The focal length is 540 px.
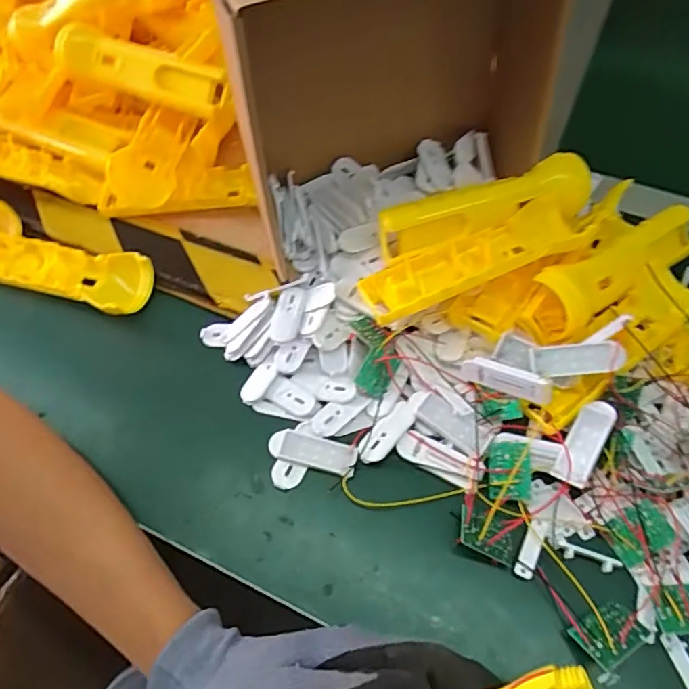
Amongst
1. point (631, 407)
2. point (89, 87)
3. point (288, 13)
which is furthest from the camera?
point (89, 87)

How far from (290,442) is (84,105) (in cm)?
36.9

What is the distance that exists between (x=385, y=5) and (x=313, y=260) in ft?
0.588

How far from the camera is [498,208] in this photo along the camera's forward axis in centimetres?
37.8

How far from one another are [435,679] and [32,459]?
0.249 metres

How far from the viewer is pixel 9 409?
333 mm

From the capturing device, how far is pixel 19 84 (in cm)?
48.5

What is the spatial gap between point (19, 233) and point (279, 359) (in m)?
0.263

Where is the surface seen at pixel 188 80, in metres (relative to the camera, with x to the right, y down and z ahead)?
(-0.128, -0.218, 0.444)

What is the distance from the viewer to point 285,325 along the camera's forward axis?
1.267 feet

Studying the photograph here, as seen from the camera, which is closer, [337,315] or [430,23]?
[430,23]

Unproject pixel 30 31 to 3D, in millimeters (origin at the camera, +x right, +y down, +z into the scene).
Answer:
(-287, -286, 492)

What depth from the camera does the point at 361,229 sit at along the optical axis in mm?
396

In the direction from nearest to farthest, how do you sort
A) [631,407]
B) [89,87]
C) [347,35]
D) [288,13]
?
[288,13] < [347,35] < [631,407] < [89,87]

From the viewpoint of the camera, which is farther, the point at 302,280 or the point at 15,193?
the point at 15,193

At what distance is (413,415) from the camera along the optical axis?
14.21 inches

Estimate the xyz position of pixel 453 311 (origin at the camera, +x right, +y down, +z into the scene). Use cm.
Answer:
(7.5, -2.3, 37.2)

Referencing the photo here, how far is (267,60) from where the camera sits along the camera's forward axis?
0.302 metres

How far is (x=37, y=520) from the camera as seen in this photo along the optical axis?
298 millimetres

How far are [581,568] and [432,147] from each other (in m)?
0.310

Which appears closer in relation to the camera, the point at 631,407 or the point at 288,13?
the point at 288,13

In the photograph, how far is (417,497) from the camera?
1.116 feet

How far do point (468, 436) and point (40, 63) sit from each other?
499 millimetres
